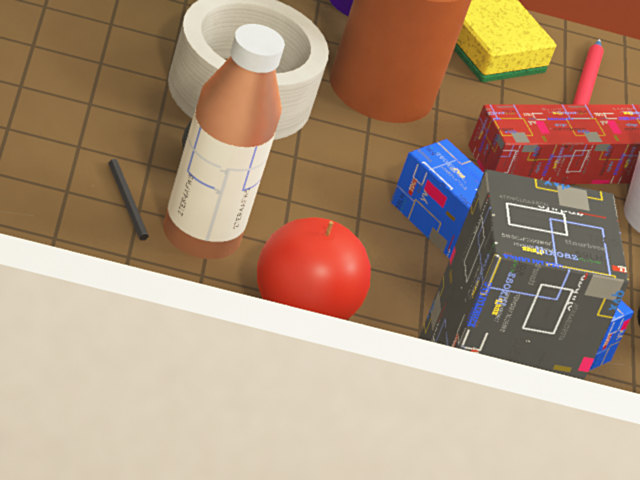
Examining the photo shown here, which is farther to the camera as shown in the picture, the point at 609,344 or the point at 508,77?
the point at 508,77

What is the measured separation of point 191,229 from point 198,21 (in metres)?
0.182

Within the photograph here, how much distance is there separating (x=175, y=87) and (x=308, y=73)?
0.091 m

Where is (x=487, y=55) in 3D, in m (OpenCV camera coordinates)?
(0.119, -0.131, 1.718)

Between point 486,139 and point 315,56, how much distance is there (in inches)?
5.15

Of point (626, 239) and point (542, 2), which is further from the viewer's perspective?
point (542, 2)

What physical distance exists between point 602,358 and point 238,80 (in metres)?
0.297

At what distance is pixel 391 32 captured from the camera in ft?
5.318

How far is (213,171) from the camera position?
4.812 feet

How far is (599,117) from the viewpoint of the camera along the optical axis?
1670mm

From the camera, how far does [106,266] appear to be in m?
1.102

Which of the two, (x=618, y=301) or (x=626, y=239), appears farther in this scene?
(x=626, y=239)

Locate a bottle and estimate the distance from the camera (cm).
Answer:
(227,148), 145.4 cm

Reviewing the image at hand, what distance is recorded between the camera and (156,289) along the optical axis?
1099 millimetres

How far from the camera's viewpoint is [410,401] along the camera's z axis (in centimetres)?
111.8

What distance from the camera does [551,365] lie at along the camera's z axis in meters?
1.312

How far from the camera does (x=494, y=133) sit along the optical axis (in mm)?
1633

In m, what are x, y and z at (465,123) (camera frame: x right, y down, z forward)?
(0.102, -0.081, 1.689)
